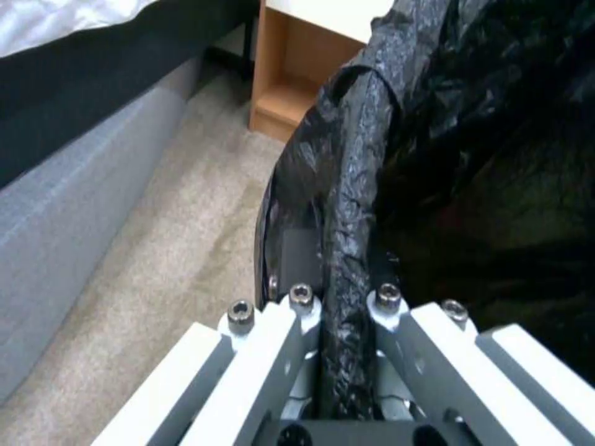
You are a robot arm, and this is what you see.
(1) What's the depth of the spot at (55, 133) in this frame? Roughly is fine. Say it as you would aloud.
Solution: forty centimetres
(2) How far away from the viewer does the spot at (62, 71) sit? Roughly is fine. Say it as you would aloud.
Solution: thirty-eight centimetres
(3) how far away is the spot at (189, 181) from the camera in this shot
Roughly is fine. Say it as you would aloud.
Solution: seventy-two centimetres
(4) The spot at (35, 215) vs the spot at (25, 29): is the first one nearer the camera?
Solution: no
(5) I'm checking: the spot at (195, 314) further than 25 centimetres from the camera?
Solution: yes
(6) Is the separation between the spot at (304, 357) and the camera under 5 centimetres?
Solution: no
